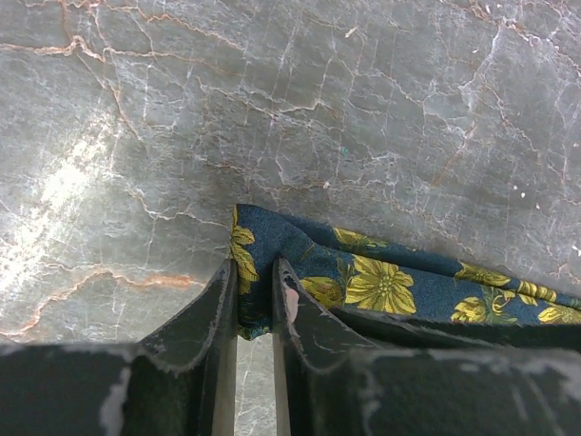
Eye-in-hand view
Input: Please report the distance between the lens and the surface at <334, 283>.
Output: Approx. 18.5 cm.
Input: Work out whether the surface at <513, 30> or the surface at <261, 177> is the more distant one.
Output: The surface at <513, 30>.
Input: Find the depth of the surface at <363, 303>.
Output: Approx. 20.0 cm.
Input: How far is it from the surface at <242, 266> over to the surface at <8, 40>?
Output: Approx. 12.7 cm.
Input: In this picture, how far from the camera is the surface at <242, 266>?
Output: Approx. 13.8 cm.
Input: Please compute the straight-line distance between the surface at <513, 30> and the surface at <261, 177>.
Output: Approx. 15.7 cm.
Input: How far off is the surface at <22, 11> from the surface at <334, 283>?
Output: Approx. 16.8 cm.
